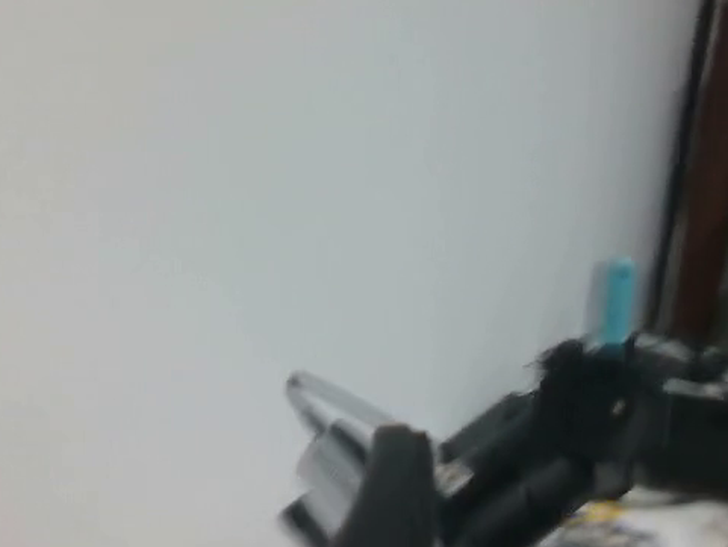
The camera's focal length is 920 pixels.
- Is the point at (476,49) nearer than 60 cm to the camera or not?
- No.
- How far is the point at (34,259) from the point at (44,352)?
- I'd say 6.9 cm.
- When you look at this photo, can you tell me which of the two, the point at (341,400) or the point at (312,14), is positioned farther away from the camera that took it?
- I'd go with the point at (341,400).
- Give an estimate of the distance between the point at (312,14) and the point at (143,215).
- It's about 28.4 cm.
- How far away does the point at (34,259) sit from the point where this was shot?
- The depth is 63.4 cm.
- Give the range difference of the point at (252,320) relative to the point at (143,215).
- 16.1 cm more distance.
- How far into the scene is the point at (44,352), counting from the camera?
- It's about 65.5 cm away.
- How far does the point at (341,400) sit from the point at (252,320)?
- About 20.9 cm apart.
